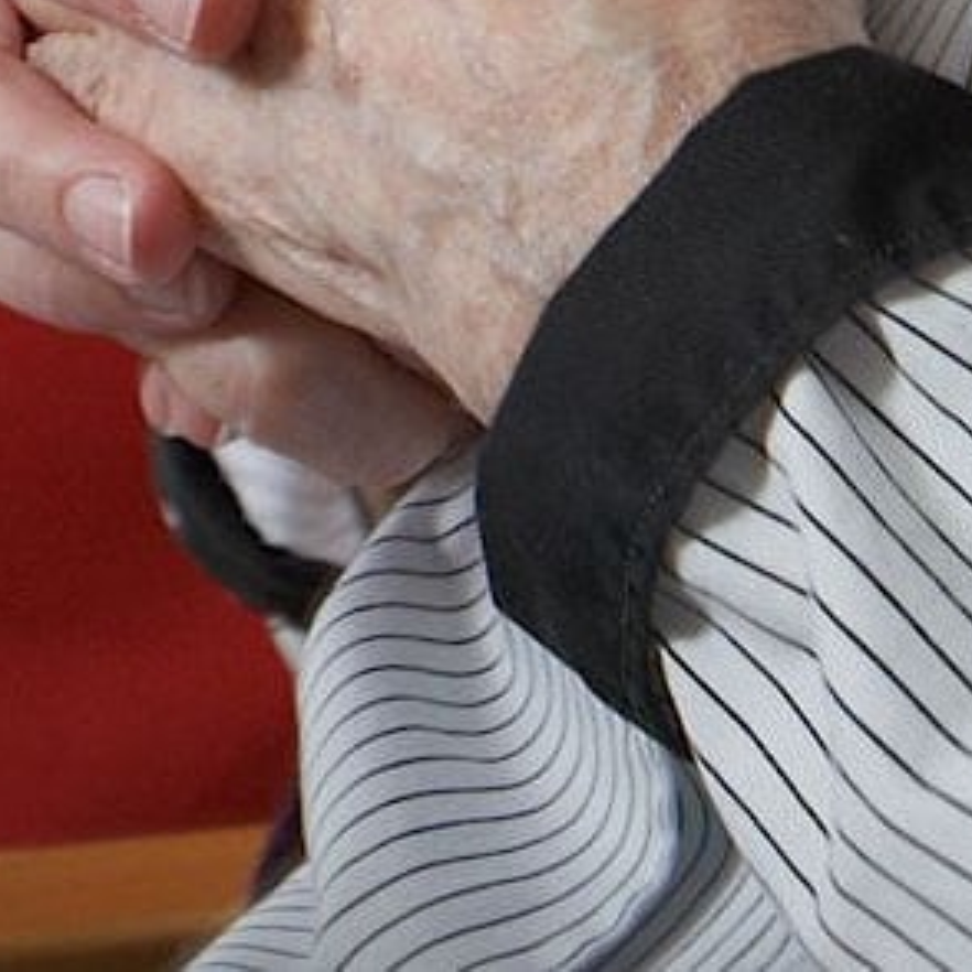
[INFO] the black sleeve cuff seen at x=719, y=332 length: 9.9 centimeters.
